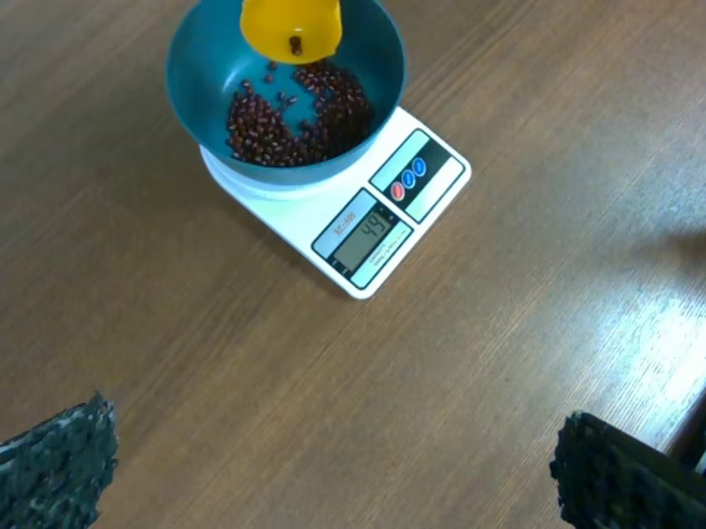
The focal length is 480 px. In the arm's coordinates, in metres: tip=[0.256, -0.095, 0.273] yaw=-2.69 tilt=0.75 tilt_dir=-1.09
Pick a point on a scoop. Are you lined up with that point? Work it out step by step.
Scoop: pixel (291, 25)
Going straight down, the gripper lands at: (352, 415)
Gap right in the picture ≈ -0.038 m
Gap up in the picture ≈ 0.241 m
Picture right, in the arm's axes = (cos(yaw), sin(yaw)) = (cos(-2.69), sin(-2.69)) = (-0.900, -0.436)
Picture up, in the arm's axes = (-sin(yaw), cos(yaw)) = (0.436, -0.900)
Move = gap right × picture right + gap up × picture up = -0.038 × (-0.900, -0.436) + 0.241 × (0.436, -0.900) = (0.139, -0.200) m
Target = tip + move = (0.256, -0.095) + (0.139, -0.200) = (0.395, -0.295) m
Distance to move = √(0.139² + (-0.200)²) = 0.244 m
Lined up (within 0.02 m)? 0.244 ≥ 0.02, so no
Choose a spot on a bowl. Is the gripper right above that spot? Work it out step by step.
Bowl: pixel (203, 74)
Going straight down, the gripper lands at: (352, 415)
Gap right in the picture ≈ -0.116 m
Gap up in the picture ≈ 0.254 m
Picture right, in the arm's axes = (cos(yaw), sin(yaw)) = (cos(-2.69), sin(-2.69)) = (-0.900, -0.436)
Picture up, in the arm's axes = (-sin(yaw), cos(yaw)) = (0.436, -0.900)
Move = gap right × picture right + gap up × picture up = -0.116 × (-0.900, -0.436) + 0.254 × (0.436, -0.900) = (0.215, -0.178) m
Target = tip + move = (0.256, -0.095) + (0.215, -0.178) = (0.471, -0.273) m
Distance to move = √(0.215² + (-0.178)²) = 0.279 m
Lined up (within 0.02 m)? 0.279 ≥ 0.02, so no
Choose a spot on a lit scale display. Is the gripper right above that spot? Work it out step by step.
Lit scale display: pixel (368, 232)
Going straight down, the gripper lands at: (352, 415)
Gap right in the picture ≈ 0.013 m
Gap up in the picture ≈ 0.143 m
Picture right, in the arm's axes = (cos(yaw), sin(yaw)) = (cos(-2.69), sin(-2.69)) = (-0.900, -0.436)
Picture up, in the arm's axes = (-sin(yaw), cos(yaw)) = (0.436, -0.900)
Move = gap right × picture right + gap up × picture up = 0.013 × (-0.900, -0.436) + 0.143 × (0.436, -0.900) = (0.051, -0.134) m
Target = tip + move = (0.256, -0.095) + (0.051, -0.134) = (0.307, -0.229) m
Distance to move = √(0.051² + (-0.134)²) = 0.143 m
Lined up (within 0.02 m)? 0.143 ≥ 0.02, so no
